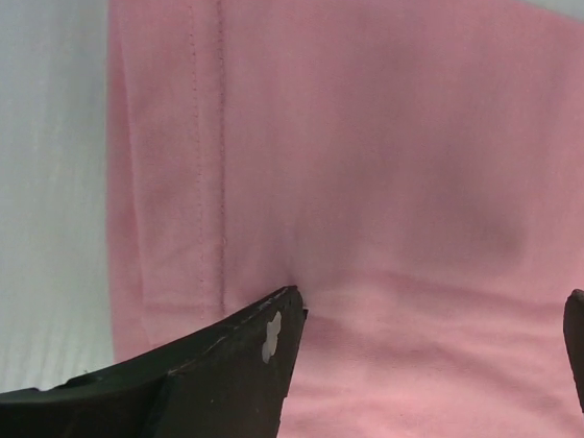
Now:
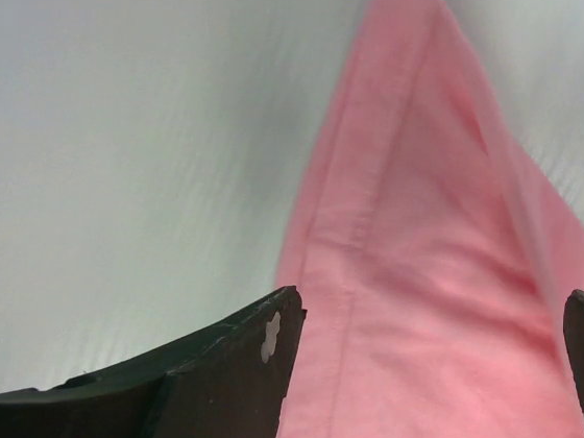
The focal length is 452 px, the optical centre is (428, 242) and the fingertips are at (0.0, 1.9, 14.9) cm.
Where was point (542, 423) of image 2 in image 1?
out of view
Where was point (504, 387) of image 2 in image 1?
[437, 423]
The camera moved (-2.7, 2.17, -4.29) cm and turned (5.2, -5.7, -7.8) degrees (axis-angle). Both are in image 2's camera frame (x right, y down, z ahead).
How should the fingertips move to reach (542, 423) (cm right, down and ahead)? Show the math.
Match in image 1: out of view, so can't triangulate
Estimated depth: about 23.5 cm
Right of the camera = (x - centre x) * depth / focal length = (542 - 428) * 23.5 / 452 = 5.9 cm
Down from the camera = (y - centre y) * depth / focal length = (423 - 242) * 23.5 / 452 = 9.4 cm
Offset = (right, down, depth) - fingertips = (5.9, 9.4, 23.5) - (0.0, 1.9, 14.9) = (5.9, 7.5, 8.6) cm
Between the fingers? no
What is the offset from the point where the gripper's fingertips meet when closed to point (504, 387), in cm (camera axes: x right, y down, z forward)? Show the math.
Match in image 1: (437, 423)
Lens distortion: small
Without the rotation = (437, 423) rotated by (-5.2, 5.7, 7.8) degrees = (455, 476)
Shift in y = 476 - 387 = 89 px
Pixels from centre = 476 - 242 = 234 px
Depth = (focal length * move down - pixels from centre * move ahead) / shift = (452 * 2.17 - 234 * (-4.29)) / 89 = (980.84 - (-1003.86)) / 89 = 1984.7 / 89 = 22.3 cm
Right of the camera = (x - centre x) * depth / focal length = (504 - 428) * 22.3 / 452 = 3.7 cm
Down from the camera = (y - centre y) * depth / focal length = (387 - 242) * 22.3 / 452 = 7.2 cm
Offset = (right, down, depth) - fingertips = (3.7, 7.2, 22.3) - (0.0, 1.9, 14.9) = (3.7, 5.3, 7.4) cm
Between the fingers? no
